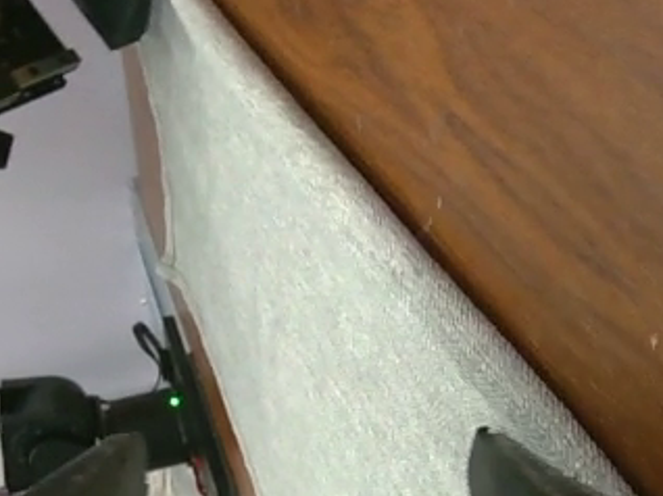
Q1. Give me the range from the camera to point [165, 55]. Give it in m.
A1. 0.458 m.

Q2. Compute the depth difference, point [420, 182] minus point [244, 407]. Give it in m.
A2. -0.265 m.

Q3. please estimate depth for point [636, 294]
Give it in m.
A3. 0.107 m.

